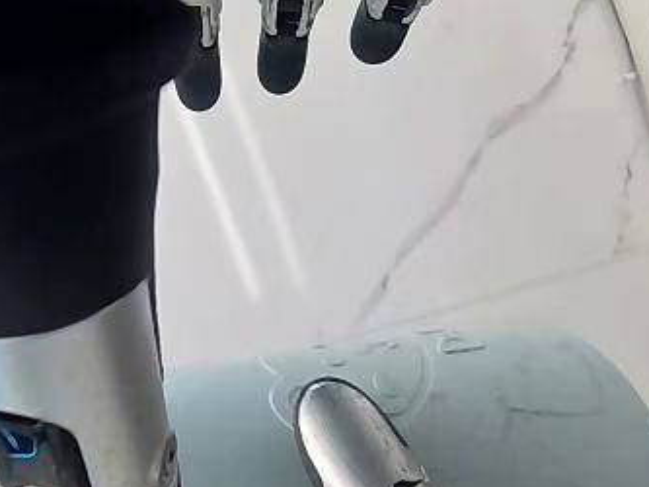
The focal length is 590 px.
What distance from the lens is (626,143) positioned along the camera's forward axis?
0.616m

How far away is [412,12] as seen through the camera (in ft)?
0.552

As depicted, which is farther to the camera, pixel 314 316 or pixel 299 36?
pixel 314 316

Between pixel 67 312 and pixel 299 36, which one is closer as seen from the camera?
pixel 67 312

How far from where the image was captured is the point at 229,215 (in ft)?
2.305

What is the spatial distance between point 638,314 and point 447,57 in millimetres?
304

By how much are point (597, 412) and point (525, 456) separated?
26 millimetres

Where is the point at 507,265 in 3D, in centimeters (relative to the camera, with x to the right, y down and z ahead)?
(17.4, 2.5, 63.4)

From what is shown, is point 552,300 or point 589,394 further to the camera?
point 552,300

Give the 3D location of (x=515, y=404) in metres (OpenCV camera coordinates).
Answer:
(0.056, 0.049, 0.190)

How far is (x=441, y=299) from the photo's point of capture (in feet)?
2.112

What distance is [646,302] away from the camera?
0.604 metres

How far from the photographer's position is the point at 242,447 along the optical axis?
5.66 inches

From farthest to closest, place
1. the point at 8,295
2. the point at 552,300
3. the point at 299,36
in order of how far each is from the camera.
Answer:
the point at 552,300
the point at 299,36
the point at 8,295

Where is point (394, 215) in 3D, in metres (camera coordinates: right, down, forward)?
(0.070, -0.028, 0.662)

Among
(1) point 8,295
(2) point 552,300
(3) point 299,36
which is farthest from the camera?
(2) point 552,300

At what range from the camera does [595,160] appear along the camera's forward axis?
624 mm

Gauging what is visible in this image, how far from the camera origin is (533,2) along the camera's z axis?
2.092 ft

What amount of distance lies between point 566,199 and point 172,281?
0.421 metres

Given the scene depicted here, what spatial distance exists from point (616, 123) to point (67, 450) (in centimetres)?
63.7

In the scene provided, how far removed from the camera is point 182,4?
2.53 inches

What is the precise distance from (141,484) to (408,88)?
24.97 inches

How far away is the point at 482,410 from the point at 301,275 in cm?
49.5
